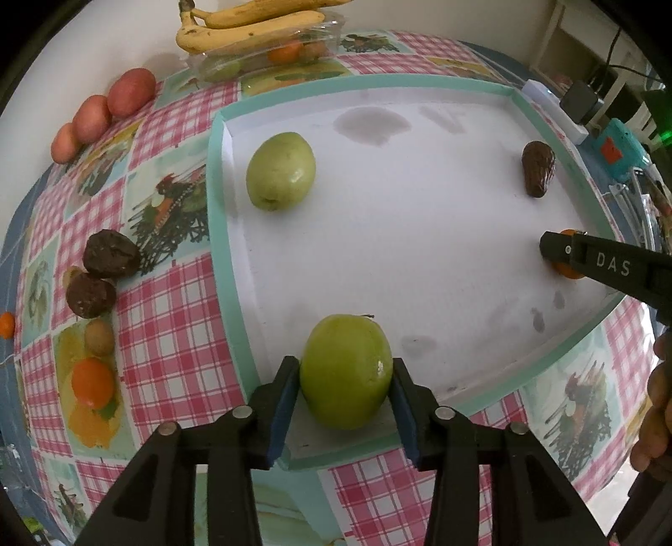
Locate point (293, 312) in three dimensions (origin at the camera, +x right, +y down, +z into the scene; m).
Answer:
(-0.025, 0.009, 0.135)

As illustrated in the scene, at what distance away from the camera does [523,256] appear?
14.3 cm

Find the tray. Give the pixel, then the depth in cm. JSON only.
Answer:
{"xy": [219, 177], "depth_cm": 13.3}

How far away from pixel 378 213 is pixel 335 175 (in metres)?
0.04

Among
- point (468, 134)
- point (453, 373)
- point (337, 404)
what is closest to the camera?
point (337, 404)

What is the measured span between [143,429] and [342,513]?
0.442ft

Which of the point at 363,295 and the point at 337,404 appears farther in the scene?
the point at 363,295

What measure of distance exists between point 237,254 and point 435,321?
115 millimetres

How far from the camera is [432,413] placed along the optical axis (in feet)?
0.24

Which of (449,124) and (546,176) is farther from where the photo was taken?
(449,124)

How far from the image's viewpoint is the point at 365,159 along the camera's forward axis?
158 mm

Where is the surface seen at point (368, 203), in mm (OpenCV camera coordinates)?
(17, -56, 149)

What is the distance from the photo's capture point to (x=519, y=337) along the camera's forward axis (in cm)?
13.2

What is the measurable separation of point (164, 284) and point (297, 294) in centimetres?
9.2

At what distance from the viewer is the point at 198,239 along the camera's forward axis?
0.487 feet

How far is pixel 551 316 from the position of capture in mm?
135

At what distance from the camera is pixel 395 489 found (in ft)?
0.36

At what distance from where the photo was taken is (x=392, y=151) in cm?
16.0
